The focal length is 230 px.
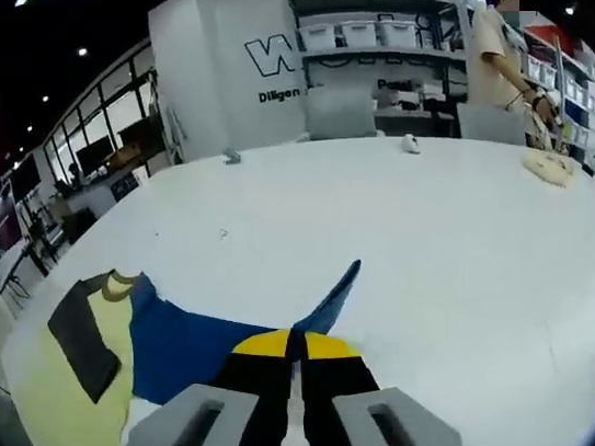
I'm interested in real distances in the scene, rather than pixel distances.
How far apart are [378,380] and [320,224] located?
0.27 meters

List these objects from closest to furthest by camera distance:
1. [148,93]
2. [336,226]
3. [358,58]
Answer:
1. [336,226]
2. [358,58]
3. [148,93]

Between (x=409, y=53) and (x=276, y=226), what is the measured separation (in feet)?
6.44

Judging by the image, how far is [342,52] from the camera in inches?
57.24

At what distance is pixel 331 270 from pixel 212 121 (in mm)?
2475

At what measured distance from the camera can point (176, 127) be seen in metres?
2.22

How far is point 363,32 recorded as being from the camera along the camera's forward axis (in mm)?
1351

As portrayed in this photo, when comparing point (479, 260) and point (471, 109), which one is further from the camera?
point (471, 109)

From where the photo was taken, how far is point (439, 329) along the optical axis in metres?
0.20

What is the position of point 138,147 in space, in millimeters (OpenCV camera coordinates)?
(-1739, -842, 2009)

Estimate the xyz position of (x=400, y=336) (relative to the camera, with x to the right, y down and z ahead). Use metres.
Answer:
(0.110, 0.120, 0.206)

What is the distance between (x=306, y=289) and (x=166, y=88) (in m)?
2.81

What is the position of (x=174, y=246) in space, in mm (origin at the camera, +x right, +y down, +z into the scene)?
(-249, 46, 422)

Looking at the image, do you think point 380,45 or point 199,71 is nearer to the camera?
point 380,45

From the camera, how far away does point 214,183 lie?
676mm

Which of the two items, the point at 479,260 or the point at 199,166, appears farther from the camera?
the point at 199,166

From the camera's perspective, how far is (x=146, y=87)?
2632mm

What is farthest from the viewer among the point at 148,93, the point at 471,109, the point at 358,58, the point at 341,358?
the point at 148,93

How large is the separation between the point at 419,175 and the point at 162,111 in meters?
2.59

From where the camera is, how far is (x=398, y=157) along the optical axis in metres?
0.61

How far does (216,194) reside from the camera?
23.57 inches

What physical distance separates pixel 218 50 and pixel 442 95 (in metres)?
2.41

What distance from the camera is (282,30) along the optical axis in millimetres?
1824
